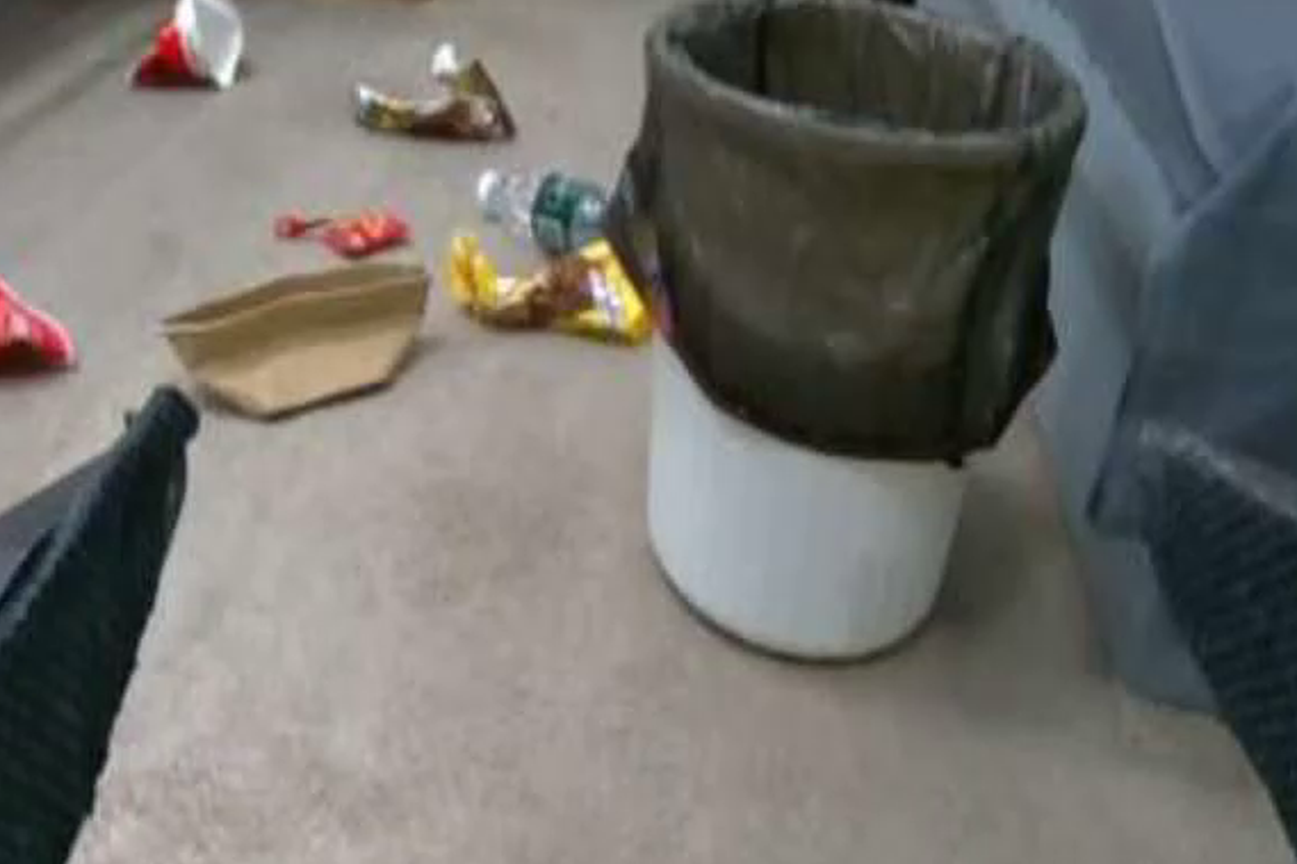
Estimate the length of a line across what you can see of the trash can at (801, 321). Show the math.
Actual size: about 22.7 cm
Edges: (656, 302), (1051, 355)
Size in pixels = sqrt((1051 - 656)^2 + (355 - 302)^2) = 399 px
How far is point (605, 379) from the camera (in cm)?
90.3
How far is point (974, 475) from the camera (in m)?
0.836
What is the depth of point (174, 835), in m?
0.542
